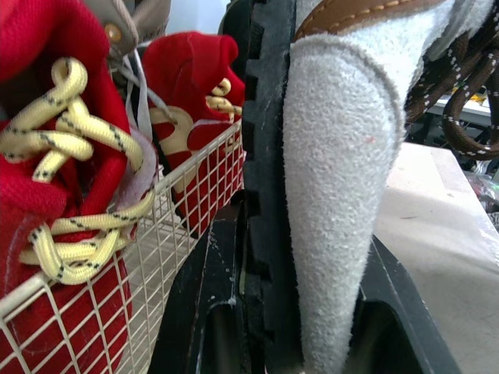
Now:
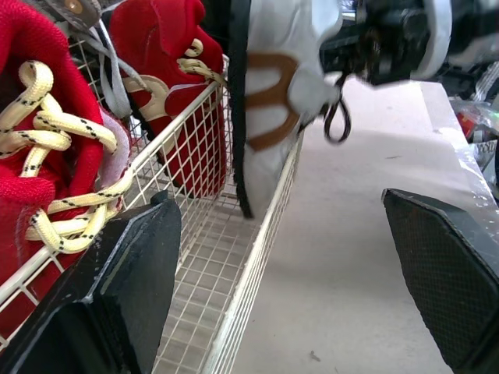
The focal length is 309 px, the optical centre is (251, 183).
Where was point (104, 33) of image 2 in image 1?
[138, 62]
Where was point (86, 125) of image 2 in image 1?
[114, 133]
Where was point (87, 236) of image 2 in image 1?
[92, 265]
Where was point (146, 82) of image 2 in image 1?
[172, 113]
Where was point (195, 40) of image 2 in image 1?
[224, 80]
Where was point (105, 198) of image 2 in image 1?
[120, 221]
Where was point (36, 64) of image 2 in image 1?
[72, 61]
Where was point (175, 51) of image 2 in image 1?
[204, 87]
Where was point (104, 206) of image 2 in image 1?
[116, 232]
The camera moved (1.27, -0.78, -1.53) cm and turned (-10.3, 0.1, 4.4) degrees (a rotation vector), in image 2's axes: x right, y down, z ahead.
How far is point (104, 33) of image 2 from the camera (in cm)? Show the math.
In image 1: (138, 62)
Lens distortion: small
Without the rotation = (138, 62) rotated by (10.3, -0.1, -4.4) degrees = (115, 3)
Shift in y = 3 - 33 = -30 px
Pixels from centre = 3 - 183 = -180 px
Depth = (focal length × move down - pixels from centre × move ahead) / shift = (309 × (-0.78) - (-180) × (-1.53)) / (-30) = (-241.02 - 275.4) / (-30) = -516.42 / (-30) = 17.2 cm
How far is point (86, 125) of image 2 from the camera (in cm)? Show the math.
In image 1: (114, 133)
Lens distortion: small
Without the rotation = (114, 133) rotated by (10.3, -0.1, -4.4) degrees = (102, 85)
Shift in y = 85 - 125 = -40 px
Pixels from centre = 85 - 183 = -98 px
Depth = (focal length × move down - pixels from centre × move ahead) / shift = (309 × (-0.78) - (-98) × (-1.53)) / (-40) = (-241.02 - 149.94) / (-40) = -390.96 / (-40) = 9.8 cm
